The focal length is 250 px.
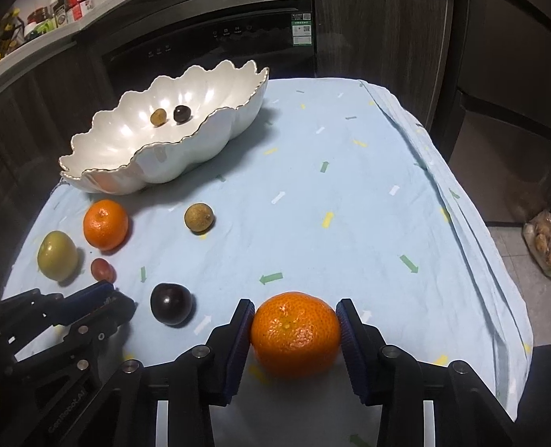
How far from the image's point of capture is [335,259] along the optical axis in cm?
15.2

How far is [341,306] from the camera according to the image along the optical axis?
0.104 metres

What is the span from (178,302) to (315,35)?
1.899 feet

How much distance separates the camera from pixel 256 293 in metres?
0.145

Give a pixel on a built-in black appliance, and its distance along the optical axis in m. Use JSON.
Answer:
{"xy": [228, 40], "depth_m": 0.453}

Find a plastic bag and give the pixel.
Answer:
[548, 243]

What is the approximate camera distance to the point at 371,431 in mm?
81

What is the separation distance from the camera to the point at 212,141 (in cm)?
19.7

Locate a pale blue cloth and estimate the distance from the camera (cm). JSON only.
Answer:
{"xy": [372, 212], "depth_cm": 17.1}

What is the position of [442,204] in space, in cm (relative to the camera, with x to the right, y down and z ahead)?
(13.4, -1.8, 16.4)

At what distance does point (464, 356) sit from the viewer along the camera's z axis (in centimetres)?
9.2

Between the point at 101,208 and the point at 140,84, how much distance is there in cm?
57.5

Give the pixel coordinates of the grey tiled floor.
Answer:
[510, 251]

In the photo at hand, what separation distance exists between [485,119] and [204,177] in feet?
2.024

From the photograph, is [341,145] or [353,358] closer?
[353,358]

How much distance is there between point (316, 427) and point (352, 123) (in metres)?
0.287

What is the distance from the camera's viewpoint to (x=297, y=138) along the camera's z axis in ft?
0.827

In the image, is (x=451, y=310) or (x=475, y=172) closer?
(x=451, y=310)

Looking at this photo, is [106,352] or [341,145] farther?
[341,145]

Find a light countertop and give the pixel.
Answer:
(32, 44)

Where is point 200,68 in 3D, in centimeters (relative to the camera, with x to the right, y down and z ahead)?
(-12.8, -25.5, 33.0)

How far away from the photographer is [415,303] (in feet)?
0.397
